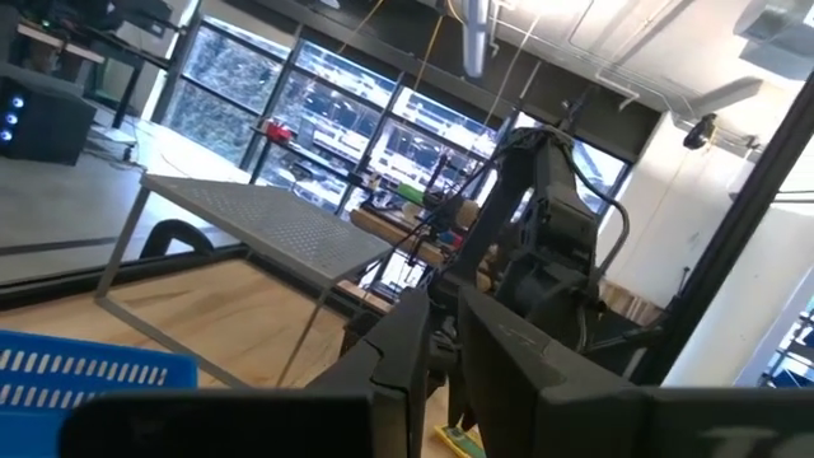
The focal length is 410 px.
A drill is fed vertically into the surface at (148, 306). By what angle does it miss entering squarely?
About 0 degrees.
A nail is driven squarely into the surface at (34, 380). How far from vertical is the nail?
About 80 degrees.
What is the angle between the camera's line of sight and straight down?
About 81 degrees.
